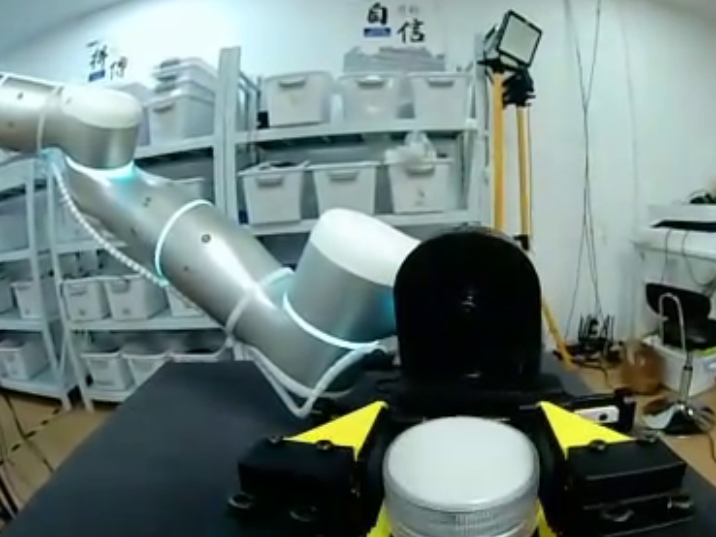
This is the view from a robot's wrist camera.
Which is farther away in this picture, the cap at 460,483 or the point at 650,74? the point at 650,74
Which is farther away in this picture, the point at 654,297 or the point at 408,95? the point at 408,95
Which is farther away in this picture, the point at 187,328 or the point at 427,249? the point at 187,328
